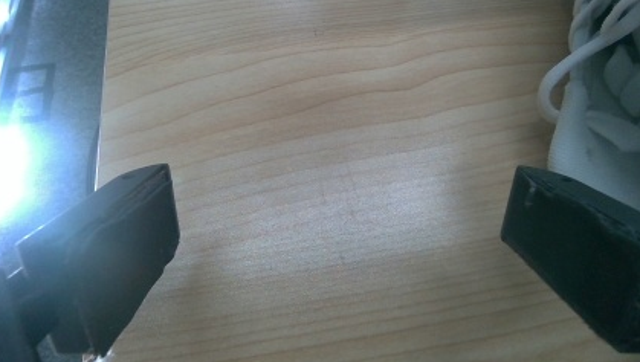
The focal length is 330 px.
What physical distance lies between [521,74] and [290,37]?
0.11 meters

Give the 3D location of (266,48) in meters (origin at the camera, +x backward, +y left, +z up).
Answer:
(-0.150, 0.024, 0.061)

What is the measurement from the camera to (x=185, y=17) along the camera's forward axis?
155 mm

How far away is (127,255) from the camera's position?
0.224 feet

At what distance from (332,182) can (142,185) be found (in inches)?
2.60

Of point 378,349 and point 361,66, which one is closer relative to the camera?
point 378,349

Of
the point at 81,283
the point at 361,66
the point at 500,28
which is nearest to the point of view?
the point at 81,283

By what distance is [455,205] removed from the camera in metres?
0.12

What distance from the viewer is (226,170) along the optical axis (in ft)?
0.40

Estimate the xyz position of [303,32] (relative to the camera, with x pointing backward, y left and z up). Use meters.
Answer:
(-0.157, 0.008, 0.070)

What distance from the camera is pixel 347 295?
107 mm

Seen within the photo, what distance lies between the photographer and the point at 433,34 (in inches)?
6.44

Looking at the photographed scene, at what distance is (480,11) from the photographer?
6.87 inches

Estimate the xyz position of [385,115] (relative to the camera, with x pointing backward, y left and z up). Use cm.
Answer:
(-13.9, -2.8, 2.8)

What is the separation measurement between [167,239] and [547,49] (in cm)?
19.2

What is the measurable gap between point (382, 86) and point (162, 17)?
10.7 centimetres

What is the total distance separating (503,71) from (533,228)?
0.345 ft

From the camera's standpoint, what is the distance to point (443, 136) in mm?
137

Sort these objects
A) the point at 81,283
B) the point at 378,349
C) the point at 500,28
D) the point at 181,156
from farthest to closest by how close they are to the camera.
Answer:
the point at 500,28
the point at 181,156
the point at 378,349
the point at 81,283

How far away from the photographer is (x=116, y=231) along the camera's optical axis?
0.213 feet

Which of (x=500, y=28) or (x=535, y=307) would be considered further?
(x=500, y=28)

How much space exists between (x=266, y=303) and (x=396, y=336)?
0.137ft
